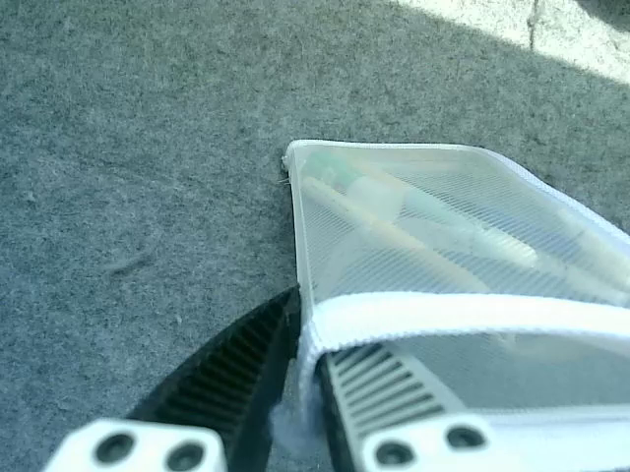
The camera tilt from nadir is 3 deg.
